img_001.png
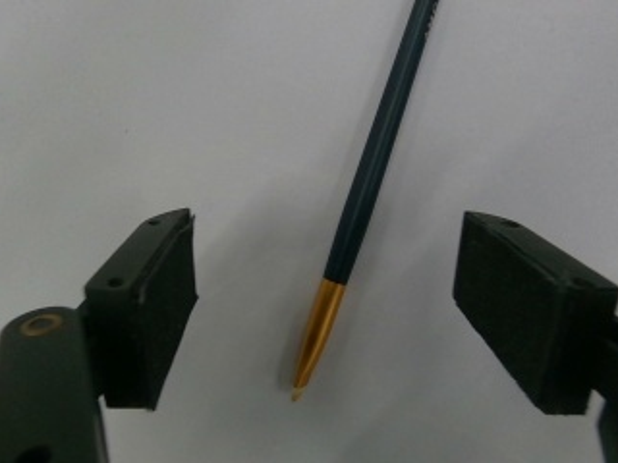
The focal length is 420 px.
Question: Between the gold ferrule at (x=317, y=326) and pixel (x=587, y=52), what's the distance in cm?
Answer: 11.0

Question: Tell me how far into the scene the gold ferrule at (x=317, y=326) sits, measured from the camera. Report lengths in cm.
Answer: 13.1

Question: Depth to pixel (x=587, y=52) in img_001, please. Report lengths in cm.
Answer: 12.1

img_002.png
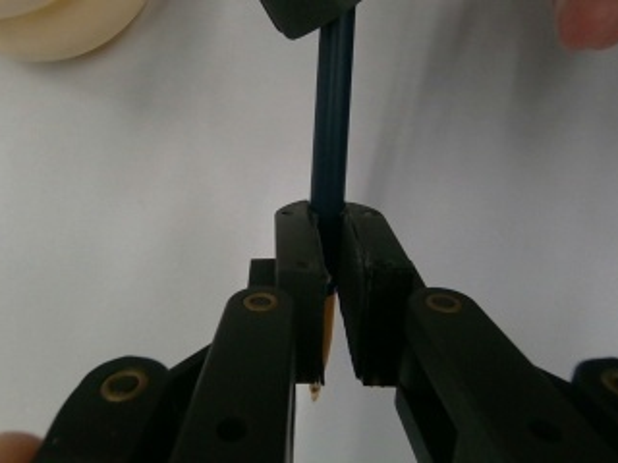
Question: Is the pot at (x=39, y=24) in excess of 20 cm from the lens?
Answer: no

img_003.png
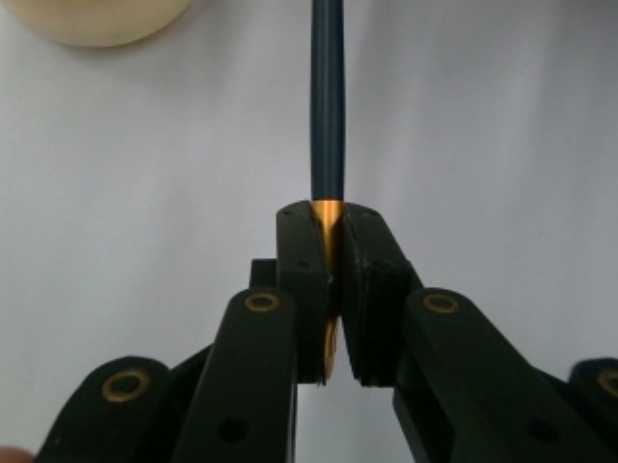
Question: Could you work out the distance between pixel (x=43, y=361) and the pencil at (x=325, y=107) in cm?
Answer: 15.4

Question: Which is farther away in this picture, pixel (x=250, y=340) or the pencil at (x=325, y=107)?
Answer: pencil at (x=325, y=107)

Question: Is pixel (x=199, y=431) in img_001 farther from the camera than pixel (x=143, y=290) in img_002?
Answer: no

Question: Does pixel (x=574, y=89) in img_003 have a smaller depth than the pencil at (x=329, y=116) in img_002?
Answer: no

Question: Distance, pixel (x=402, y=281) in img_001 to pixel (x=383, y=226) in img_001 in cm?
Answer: 1.8

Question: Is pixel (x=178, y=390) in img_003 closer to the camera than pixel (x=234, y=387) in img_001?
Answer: yes

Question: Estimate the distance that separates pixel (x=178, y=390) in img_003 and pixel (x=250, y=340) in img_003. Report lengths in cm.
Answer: 1.3

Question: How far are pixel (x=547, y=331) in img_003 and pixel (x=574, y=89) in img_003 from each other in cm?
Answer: 10.7

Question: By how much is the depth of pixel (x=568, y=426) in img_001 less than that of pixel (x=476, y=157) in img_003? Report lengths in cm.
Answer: 4.9

